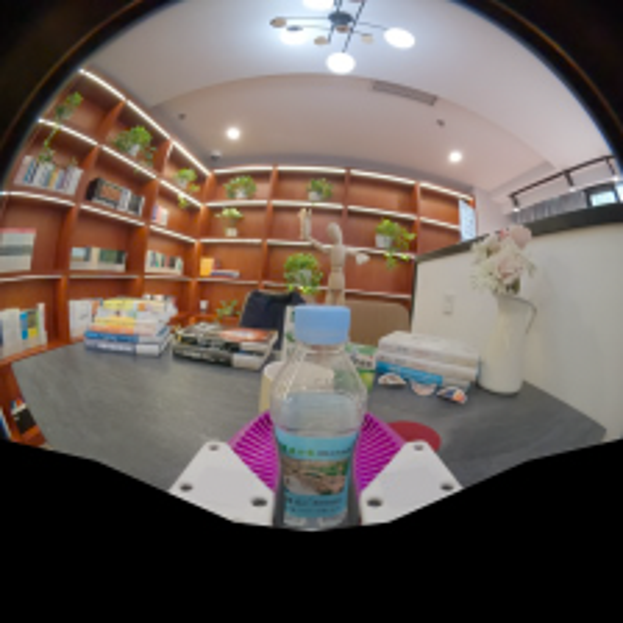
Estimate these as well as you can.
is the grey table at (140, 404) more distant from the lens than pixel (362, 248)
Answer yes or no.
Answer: no
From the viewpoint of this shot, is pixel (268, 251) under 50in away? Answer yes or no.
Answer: no
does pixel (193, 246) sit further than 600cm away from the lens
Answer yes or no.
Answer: no
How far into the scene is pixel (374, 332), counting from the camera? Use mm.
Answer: 1119
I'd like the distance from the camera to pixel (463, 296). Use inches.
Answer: 32.4
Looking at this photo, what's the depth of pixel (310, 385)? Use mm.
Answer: 101
